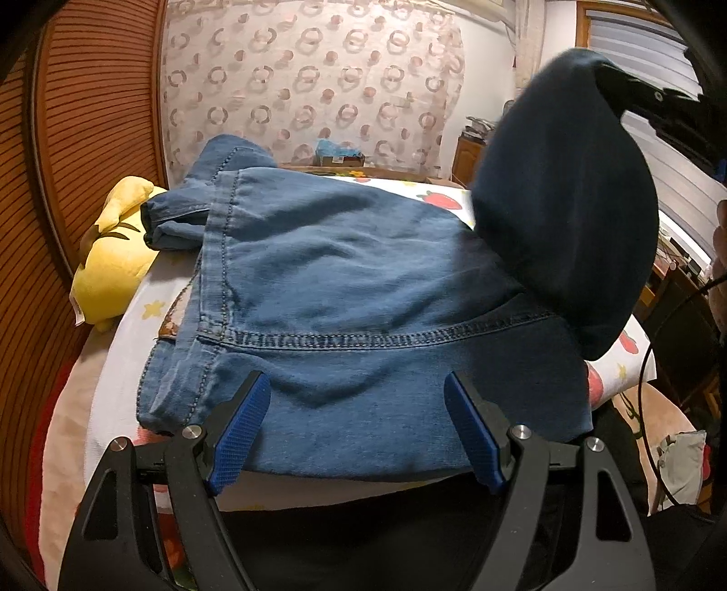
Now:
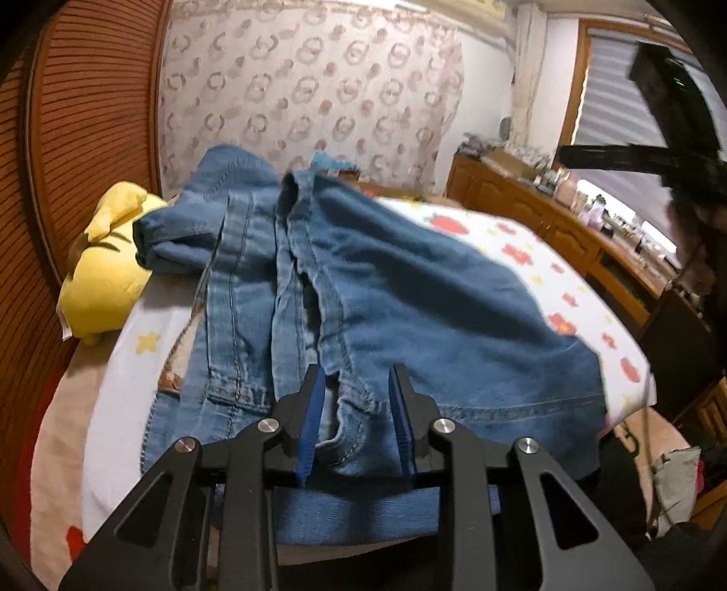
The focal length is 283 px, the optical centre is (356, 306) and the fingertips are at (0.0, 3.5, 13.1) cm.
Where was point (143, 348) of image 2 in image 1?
[149, 314]
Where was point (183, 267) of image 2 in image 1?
[185, 242]
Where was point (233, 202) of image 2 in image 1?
[220, 177]
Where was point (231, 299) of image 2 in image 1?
[223, 256]
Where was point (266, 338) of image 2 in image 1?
[250, 290]
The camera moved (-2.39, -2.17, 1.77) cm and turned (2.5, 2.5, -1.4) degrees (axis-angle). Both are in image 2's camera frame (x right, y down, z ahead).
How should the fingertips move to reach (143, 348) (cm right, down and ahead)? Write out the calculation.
In image 1: (149, 314)
Lens distortion: too large to triangulate
Depth ≈ 16.9 cm
Right of the camera ≈ -16.2 cm
Down from the camera ≈ 3.2 cm
Offset = (right, down, depth) − fingertips = (-16.2, 3.2, 16.9) − (0.0, 3.5, 13.1) = (-16.2, -0.3, 3.8) cm
Between the fingers? no
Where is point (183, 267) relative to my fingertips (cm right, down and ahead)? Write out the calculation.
In image 1: (185, 242)
Lens distortion: too large to triangulate
Depth ≈ 20.6 cm
Right of the camera ≈ -14.6 cm
Down from the camera ≈ -3.2 cm
Offset = (right, down, depth) − fingertips = (-14.6, -3.2, 20.6) − (0.0, 3.5, 13.1) = (-14.6, -6.7, 7.5) cm
Between the fingers? no
